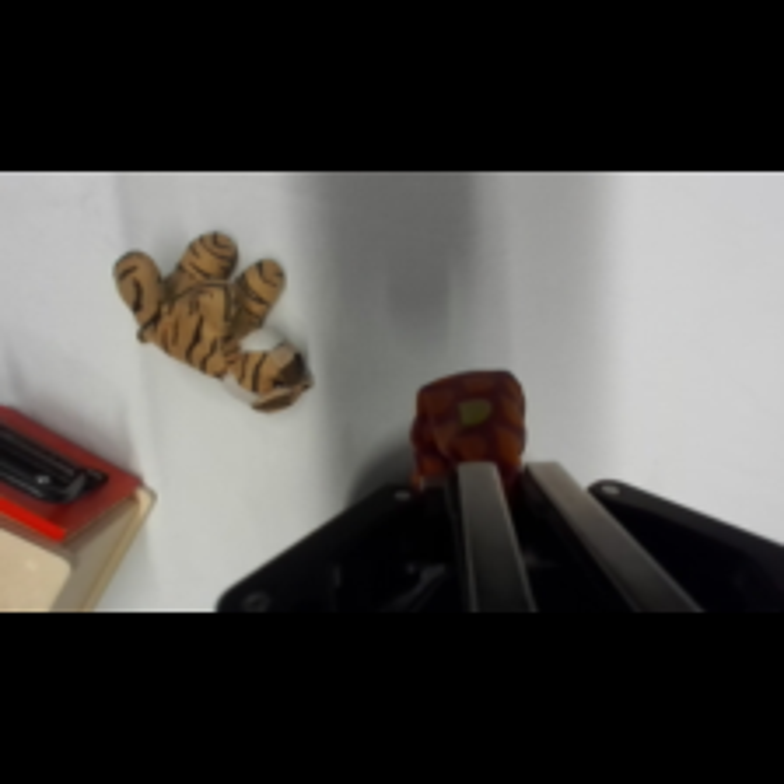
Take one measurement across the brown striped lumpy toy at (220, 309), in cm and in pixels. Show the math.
Real size ~ 8.1 cm
Edge pixels: (189, 364), (245, 267)
Size in pixels = sqrt((245 - 189)**2 + (364 - 267)**2) = 112 px
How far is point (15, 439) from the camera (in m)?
0.277
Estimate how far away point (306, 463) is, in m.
0.349
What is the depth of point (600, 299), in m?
0.344
